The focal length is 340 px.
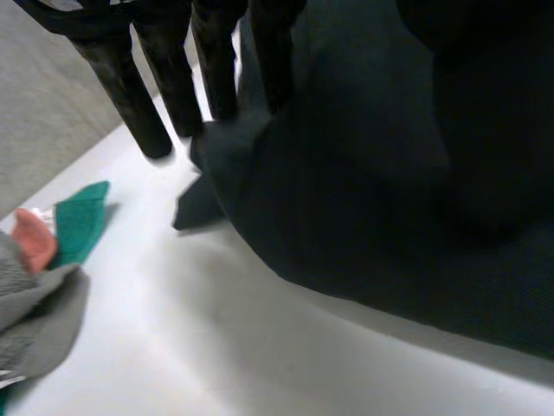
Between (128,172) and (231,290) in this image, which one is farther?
(128,172)

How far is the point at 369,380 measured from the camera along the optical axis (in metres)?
0.123

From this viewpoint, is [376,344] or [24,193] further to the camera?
[24,193]

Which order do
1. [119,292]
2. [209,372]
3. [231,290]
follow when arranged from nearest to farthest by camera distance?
[209,372] < [231,290] < [119,292]

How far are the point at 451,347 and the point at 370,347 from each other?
0.028 meters

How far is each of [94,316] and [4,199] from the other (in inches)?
17.15

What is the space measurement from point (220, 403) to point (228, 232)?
101 mm

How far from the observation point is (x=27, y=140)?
52.1cm

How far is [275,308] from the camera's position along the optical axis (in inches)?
6.28

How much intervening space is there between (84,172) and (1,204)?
156mm

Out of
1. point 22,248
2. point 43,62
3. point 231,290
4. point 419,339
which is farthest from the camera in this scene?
point 43,62

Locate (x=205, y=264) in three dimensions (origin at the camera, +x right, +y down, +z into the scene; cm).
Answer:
(-4.3, 3.2, 20.2)

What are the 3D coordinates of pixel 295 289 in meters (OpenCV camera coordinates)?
(0.008, 0.038, 0.162)

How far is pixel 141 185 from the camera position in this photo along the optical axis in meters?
0.334

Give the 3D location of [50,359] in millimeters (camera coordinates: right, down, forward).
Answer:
(-129, 84, 192)

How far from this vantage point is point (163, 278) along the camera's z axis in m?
0.210

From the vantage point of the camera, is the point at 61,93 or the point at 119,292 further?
the point at 61,93

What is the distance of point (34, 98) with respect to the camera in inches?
20.42

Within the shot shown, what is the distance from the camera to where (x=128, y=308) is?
204 mm

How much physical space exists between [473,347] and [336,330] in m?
0.050

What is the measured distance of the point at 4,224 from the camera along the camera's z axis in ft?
1.582

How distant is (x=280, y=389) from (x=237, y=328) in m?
0.037

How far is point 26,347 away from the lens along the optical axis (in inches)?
7.26
